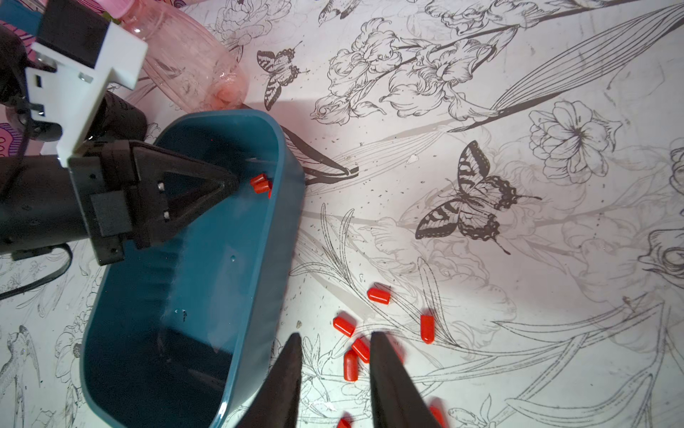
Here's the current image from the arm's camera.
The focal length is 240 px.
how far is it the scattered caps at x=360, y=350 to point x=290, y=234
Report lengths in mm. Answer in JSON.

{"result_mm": 104}

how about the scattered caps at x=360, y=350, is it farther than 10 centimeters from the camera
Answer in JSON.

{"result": true}

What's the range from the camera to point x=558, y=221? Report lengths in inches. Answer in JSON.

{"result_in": 6.8}

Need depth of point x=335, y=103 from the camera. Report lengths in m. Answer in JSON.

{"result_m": 0.264}

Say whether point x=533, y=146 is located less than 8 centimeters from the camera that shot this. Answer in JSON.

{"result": false}

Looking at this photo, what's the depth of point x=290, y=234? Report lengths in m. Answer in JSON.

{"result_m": 0.213}

